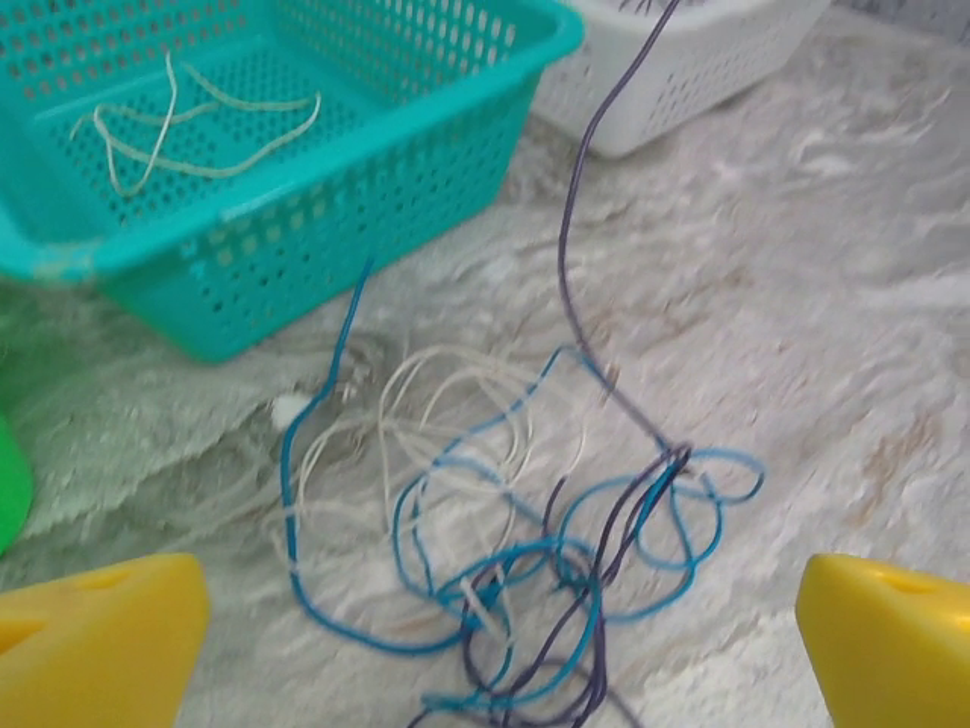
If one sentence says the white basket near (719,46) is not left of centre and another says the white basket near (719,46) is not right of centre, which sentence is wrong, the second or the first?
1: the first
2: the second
2: the second
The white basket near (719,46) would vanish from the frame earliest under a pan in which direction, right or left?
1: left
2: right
1: left
